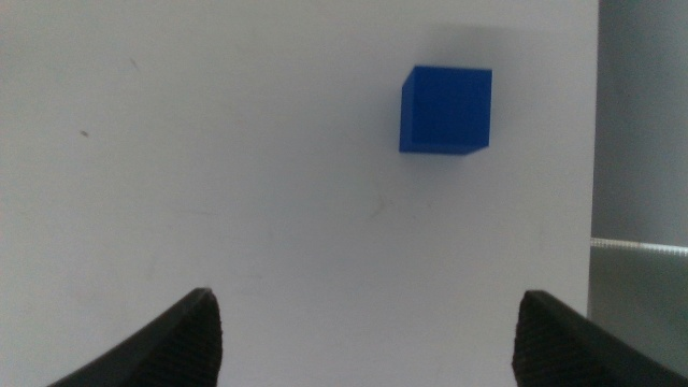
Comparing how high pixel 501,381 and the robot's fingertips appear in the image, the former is lower.
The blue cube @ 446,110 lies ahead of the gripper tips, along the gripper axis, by 0.199 m.
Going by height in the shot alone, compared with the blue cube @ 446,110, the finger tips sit lower.
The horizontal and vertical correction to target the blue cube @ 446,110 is 0.057 m to the right and 0.018 m up.
